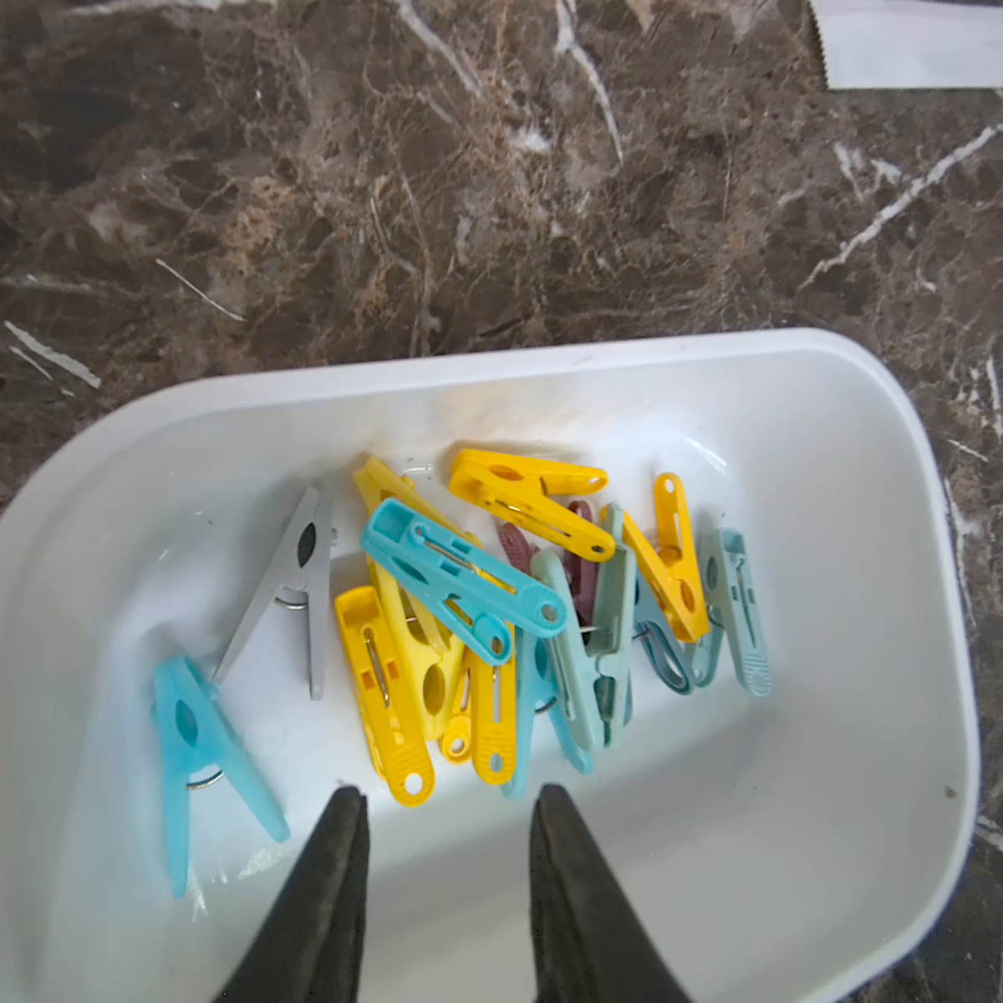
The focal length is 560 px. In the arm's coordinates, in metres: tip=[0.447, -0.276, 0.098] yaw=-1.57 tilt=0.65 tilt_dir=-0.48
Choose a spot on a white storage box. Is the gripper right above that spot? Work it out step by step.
White storage box: pixel (781, 817)
Spot straight below the gripper: (373, 724)
Gap right in the picture: about 0.146 m
Gap up in the picture: about -0.043 m
Picture right, in the arm's axes = (cos(yaw), sin(yaw)) = (cos(-1.57), sin(-1.57)) = (0.001, -1.000)
Picture up, in the arm's axes = (-sin(yaw), cos(yaw)) = (1.000, 0.001)
Move = gap right * picture right + gap up * picture up = 0.146 * (0.001, -1.000) + (-0.043) * (1.000, 0.001) = (-0.043, -0.146) m
New position = tip + move = (0.447, -0.276) + (-0.043, -0.146) = (0.404, -0.422) m
Distance to move = sqrt((-0.043)^2 + (-0.146)^2) = 0.152 m
Lined up (within 0.02 m)? 0.152 >= 0.02, so no
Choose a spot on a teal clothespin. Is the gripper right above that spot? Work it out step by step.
Teal clothespin: pixel (441, 569)
Spot straight below the gripper: (373, 724)
Gap right in the picture: about 0.014 m
Gap up in the picture: about 0.039 m
Picture right, in the arm's axes = (cos(yaw), sin(yaw)) = (cos(-1.57), sin(-1.57)) = (0.001, -1.000)
Picture up, in the arm's axes = (-sin(yaw), cos(yaw)) = (1.000, 0.001)
Move = gap right * picture right + gap up * picture up = 0.014 * (0.001, -1.000) + 0.039 * (1.000, 0.001) = (0.039, -0.014) m
New position = tip + move = (0.447, -0.276) + (0.039, -0.014) = (0.486, -0.290) m
Distance to move = sqrt(0.039^2 + (-0.014)^2) = 0.041 m
Lined up (within 0.02 m)? 0.041 >= 0.02, so no
